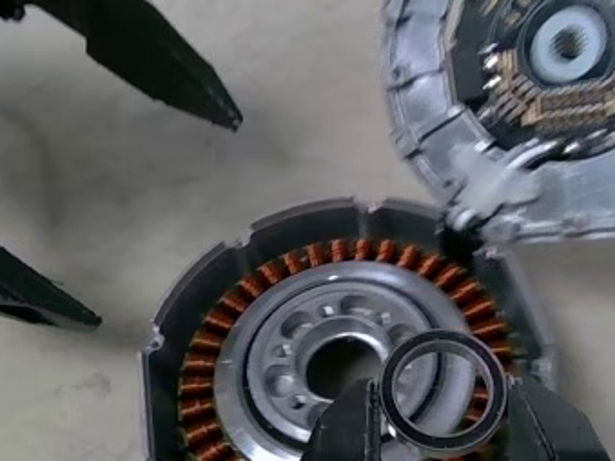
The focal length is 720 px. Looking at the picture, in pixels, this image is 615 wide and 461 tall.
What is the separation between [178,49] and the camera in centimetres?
21.0

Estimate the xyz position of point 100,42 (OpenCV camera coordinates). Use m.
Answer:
(-0.060, -0.055, 0.219)

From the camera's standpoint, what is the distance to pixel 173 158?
232mm

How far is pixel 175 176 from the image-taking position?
0.23 metres

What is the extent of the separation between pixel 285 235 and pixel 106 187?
77 millimetres

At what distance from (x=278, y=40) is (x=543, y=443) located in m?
0.21

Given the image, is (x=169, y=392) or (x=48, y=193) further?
(x=48, y=193)

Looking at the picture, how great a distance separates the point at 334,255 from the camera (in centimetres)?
17.3

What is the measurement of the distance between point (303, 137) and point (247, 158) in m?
0.02

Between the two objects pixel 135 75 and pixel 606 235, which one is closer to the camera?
pixel 606 235

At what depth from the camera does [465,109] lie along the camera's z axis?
6.51 inches

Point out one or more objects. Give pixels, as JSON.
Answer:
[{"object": "motor housing", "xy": [334, 385]}, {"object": "small dark ring", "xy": [439, 394]}]

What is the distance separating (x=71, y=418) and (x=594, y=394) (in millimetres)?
125

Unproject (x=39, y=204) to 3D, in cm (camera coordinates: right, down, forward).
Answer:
(-8.3, -0.8, 22.9)

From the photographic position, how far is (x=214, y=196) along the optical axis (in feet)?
0.71

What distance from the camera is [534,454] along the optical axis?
0.268ft

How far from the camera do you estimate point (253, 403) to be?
149mm
